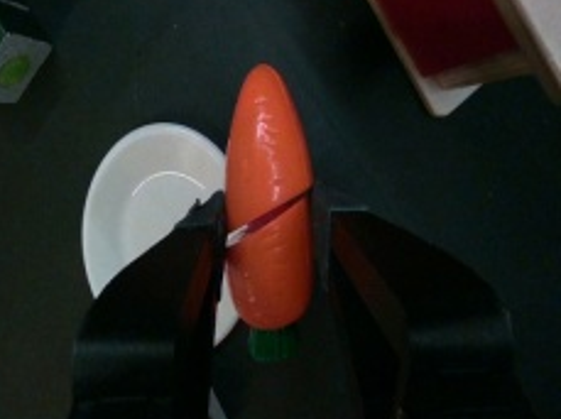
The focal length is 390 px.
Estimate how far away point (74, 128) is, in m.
0.298
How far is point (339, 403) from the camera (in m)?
0.270
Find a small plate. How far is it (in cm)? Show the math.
Position in the image: (148, 182)
Edges: (83, 238), (203, 137)
Size in the image = sqrt((203 - 83)^2 + (238 - 137)^2) = 157 px
Actual size ≈ 10.4 cm
Depth = focal length * actual size / size in the image = 390 * 10.4 / 157 = 25.8 cm
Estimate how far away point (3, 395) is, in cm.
32.0
